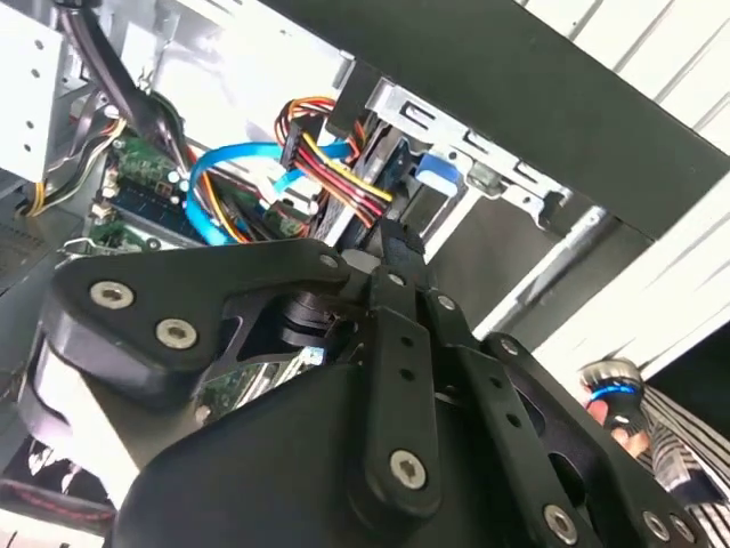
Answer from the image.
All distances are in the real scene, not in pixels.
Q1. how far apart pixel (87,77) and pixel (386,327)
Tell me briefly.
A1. The distance separating pixel (87,77) and pixel (386,327) is roughly 24.3 cm.

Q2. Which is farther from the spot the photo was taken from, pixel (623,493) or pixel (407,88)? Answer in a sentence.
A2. Measured from the camera, the farther of pixel (623,493) and pixel (407,88) is pixel (407,88).

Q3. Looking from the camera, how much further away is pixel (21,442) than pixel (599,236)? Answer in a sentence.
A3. Along the optical axis, pixel (21,442) is offset behind pixel (599,236) by 18.6 cm.

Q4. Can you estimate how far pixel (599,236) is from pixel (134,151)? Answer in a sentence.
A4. Taking depth into account, pixel (134,151) and pixel (599,236) are 30.6 cm apart.

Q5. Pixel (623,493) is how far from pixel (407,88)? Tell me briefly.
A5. Between pixel (407,88) and pixel (623,493), the distance is 12.1 cm.

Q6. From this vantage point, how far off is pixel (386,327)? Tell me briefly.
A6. The depth of pixel (386,327) is 9.5 cm.

